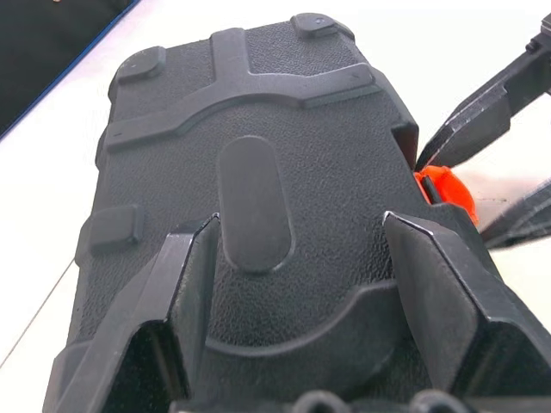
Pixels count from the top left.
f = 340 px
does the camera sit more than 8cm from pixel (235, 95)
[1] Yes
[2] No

1

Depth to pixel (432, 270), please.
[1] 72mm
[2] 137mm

1

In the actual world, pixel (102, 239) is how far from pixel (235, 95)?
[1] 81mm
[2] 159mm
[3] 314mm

1

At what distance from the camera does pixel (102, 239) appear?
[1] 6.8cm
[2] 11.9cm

2

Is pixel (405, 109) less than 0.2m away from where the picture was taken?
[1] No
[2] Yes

2

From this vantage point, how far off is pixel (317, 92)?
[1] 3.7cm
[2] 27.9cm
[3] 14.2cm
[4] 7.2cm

3

